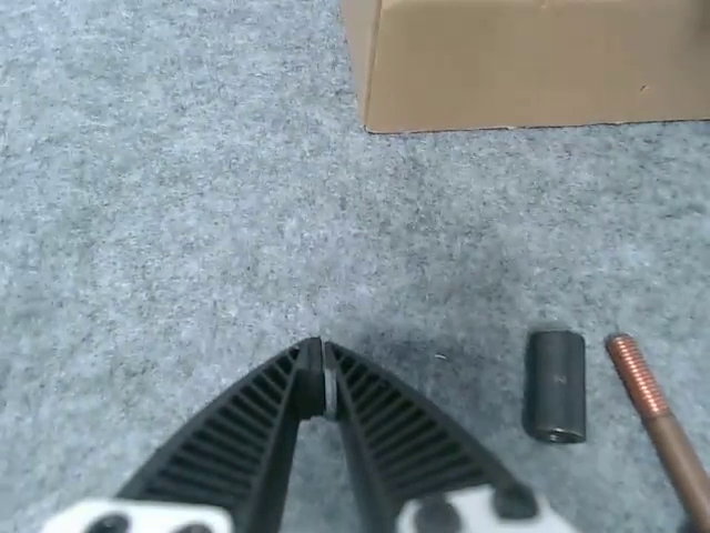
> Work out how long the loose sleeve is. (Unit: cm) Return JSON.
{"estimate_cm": 3.6}
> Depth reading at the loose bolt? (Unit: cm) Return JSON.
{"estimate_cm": 16.4}
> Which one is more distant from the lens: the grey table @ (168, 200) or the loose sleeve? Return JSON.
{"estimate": "grey table"}
